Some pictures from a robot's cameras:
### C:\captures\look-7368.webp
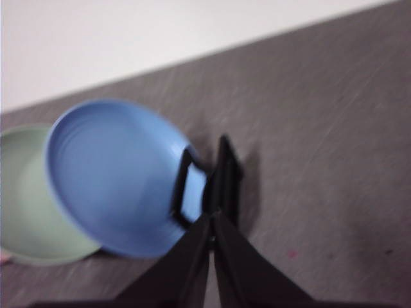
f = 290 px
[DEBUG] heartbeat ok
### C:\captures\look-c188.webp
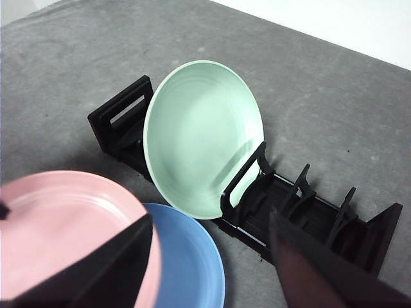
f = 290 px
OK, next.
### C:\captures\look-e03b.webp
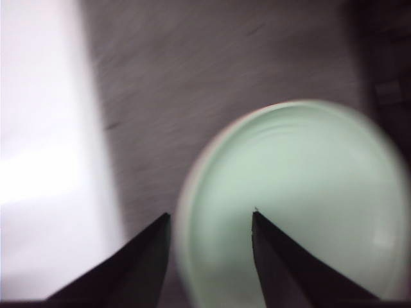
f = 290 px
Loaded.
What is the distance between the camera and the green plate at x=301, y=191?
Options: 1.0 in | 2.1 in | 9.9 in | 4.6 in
9.9 in
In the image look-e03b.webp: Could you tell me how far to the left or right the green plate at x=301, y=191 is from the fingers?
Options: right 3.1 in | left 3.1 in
right 3.1 in
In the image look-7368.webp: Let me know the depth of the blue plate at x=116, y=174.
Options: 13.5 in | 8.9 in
13.5 in
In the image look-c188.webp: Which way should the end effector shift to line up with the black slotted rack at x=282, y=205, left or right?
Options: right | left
right
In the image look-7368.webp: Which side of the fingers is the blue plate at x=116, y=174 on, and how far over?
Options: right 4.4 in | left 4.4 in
left 4.4 in
